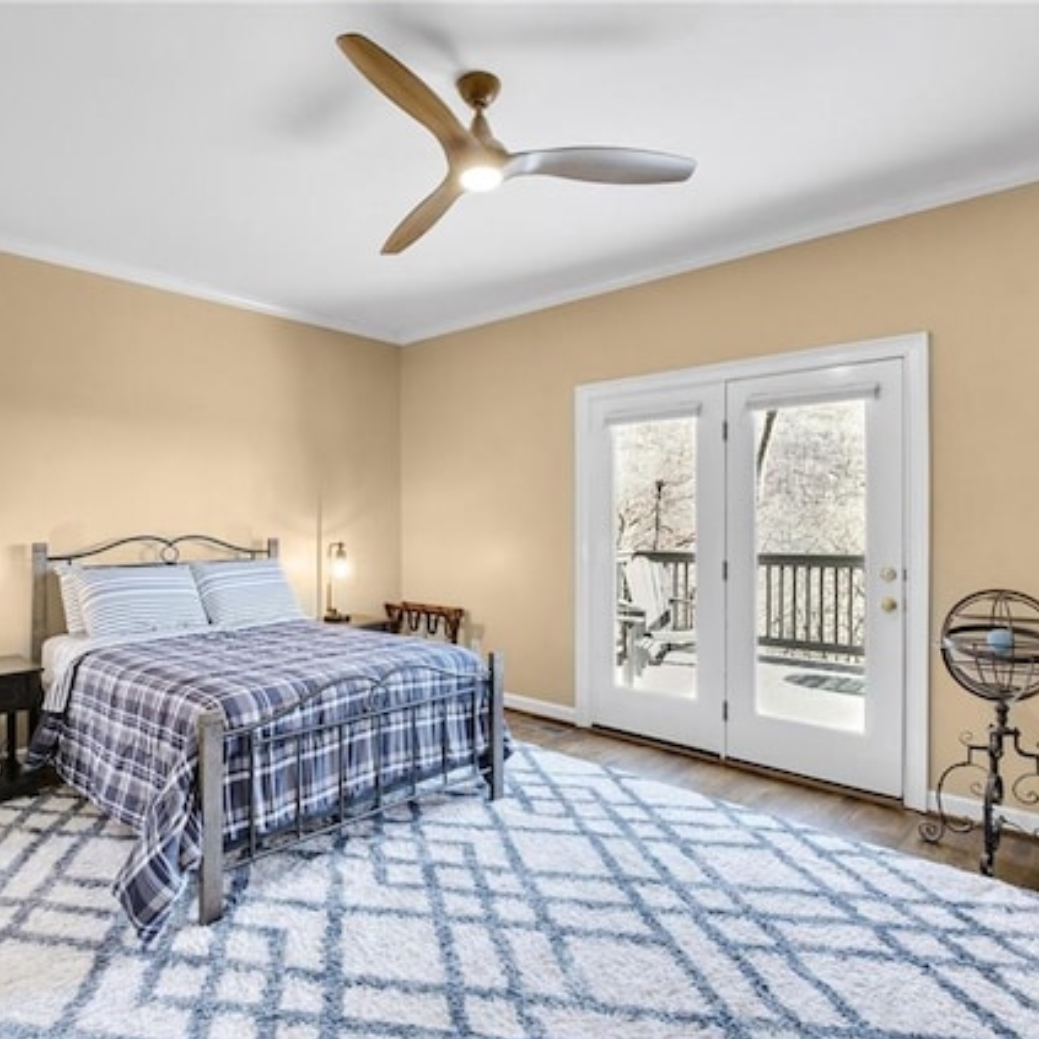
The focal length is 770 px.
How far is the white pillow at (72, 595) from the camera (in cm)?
383.0
